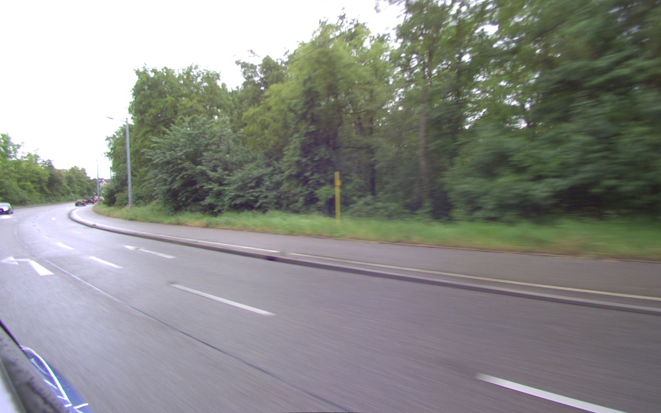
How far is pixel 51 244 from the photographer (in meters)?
15.3

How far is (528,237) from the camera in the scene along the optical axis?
827cm

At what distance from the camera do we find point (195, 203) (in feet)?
80.2

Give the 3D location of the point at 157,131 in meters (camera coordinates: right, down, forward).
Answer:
(-17.13, -7.31, 34.98)

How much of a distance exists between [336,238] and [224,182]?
13402 millimetres

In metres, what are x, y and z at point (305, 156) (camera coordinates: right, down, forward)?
(-1.09, -2.64, 19.04)

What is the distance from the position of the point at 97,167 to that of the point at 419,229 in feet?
220

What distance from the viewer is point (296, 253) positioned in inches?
365

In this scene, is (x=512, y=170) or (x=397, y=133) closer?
(x=512, y=170)

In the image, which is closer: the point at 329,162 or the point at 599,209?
the point at 599,209

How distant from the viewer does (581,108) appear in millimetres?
8774

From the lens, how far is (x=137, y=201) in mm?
37796

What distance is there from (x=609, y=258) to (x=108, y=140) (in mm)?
71730

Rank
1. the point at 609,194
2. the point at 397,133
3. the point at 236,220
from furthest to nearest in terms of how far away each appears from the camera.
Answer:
the point at 236,220, the point at 397,133, the point at 609,194

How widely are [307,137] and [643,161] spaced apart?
13.3 m

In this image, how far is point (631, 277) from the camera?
5690 mm

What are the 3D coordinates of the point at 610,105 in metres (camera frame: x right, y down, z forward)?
(8.15, -2.76, 9.81)

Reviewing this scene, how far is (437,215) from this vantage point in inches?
588

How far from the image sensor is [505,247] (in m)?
8.36

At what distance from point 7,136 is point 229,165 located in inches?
3399

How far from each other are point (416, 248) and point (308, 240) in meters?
4.03

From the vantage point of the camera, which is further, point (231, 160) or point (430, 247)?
point (231, 160)

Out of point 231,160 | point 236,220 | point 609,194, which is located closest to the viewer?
point 609,194
